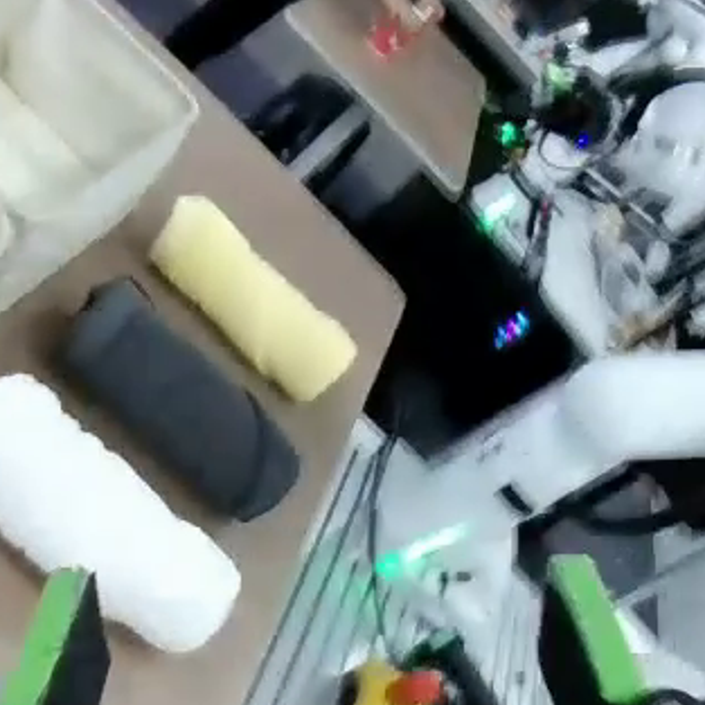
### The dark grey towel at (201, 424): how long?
approximately 20.5 cm

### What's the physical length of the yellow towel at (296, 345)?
approximately 21.2 cm

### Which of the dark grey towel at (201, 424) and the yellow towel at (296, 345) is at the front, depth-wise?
the dark grey towel

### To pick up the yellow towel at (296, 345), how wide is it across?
approximately 7.2 cm

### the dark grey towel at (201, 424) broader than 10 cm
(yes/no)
no

